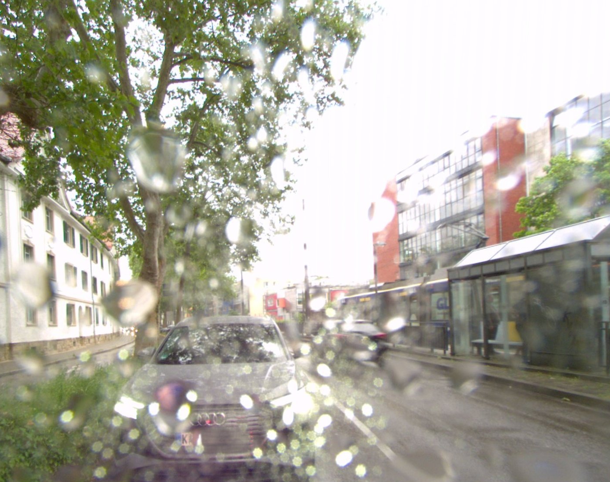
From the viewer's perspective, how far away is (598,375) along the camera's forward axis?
26.4 feet

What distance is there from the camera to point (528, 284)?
9.60m

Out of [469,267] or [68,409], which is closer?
[68,409]

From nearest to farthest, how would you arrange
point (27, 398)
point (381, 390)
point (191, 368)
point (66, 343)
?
1. point (191, 368)
2. point (27, 398)
3. point (381, 390)
4. point (66, 343)

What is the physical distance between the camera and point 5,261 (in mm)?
18394

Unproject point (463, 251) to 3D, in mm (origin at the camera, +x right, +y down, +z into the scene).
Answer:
(14149, 1314, 39070)

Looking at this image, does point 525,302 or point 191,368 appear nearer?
point 191,368

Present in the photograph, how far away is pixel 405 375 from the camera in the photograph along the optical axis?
1013 centimetres

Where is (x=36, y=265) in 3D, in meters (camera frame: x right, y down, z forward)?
(-15.72, 1.26, 21.50)

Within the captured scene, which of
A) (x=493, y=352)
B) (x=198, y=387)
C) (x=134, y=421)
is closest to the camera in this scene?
(x=134, y=421)

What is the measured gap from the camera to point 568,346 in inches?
338

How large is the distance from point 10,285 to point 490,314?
21.0 meters

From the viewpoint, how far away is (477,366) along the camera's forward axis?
10.6 meters

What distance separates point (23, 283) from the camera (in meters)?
19.7

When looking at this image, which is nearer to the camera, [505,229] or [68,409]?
[68,409]

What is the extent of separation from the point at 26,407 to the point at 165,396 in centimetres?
440

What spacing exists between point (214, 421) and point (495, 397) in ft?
21.9

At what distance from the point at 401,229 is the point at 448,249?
28.7 feet

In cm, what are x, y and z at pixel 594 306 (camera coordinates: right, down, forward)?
(547, 134, 825)

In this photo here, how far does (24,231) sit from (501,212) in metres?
35.4

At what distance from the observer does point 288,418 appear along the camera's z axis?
307 centimetres

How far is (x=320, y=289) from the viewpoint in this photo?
78.2 meters

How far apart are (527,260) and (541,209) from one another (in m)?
22.6
